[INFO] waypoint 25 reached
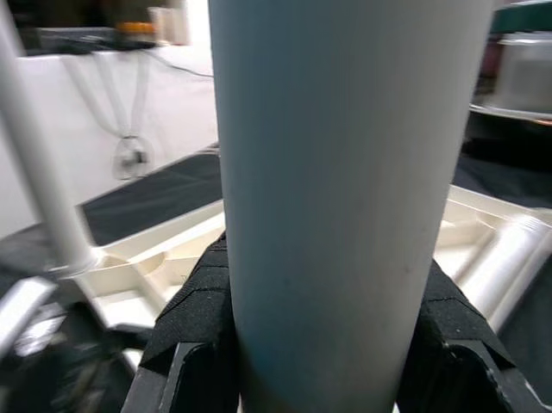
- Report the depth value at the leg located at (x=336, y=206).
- 5.1 cm
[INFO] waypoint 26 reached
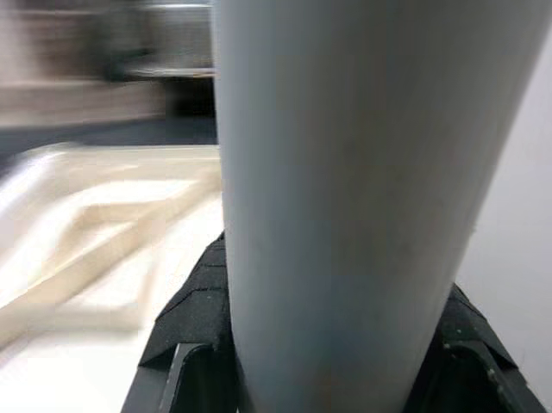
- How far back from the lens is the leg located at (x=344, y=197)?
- 4.9 cm
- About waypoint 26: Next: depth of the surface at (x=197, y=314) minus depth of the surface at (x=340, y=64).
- 2.1 cm
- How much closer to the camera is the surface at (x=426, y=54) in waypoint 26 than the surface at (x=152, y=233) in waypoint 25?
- 35.7 cm
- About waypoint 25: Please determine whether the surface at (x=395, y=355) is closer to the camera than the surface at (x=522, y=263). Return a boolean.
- true
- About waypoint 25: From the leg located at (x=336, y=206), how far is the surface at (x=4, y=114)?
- 39.1 cm
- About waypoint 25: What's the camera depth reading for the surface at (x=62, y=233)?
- 37.7 cm
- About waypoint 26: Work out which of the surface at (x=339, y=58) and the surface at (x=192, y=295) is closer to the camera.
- the surface at (x=339, y=58)
